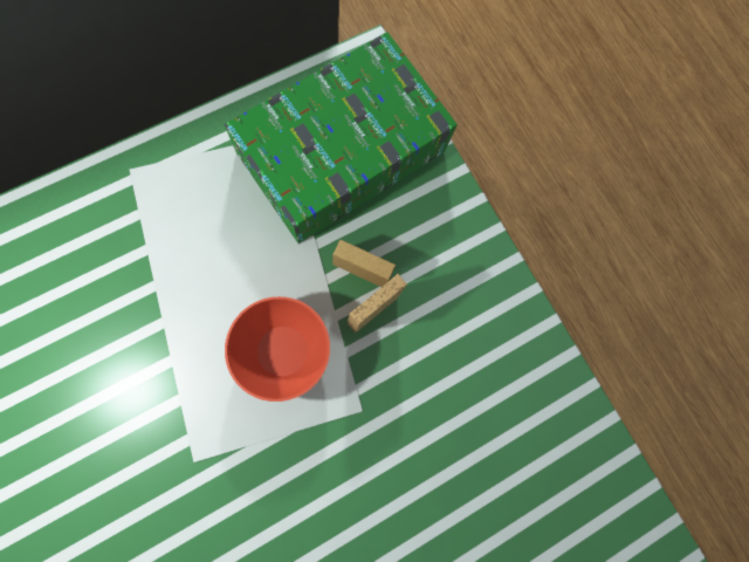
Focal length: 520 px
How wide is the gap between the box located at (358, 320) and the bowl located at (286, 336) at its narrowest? 29 mm
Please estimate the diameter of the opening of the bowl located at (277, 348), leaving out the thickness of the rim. 116 mm
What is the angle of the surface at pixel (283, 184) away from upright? 90°
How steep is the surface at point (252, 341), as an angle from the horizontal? 45°
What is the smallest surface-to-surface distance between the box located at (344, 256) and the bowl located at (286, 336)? 70 mm
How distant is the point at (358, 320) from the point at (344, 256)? 95 mm
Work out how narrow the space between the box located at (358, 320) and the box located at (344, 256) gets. 5 mm
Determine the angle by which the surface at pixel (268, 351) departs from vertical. 90°
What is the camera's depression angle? 78°
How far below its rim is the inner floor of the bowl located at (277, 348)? 58 mm
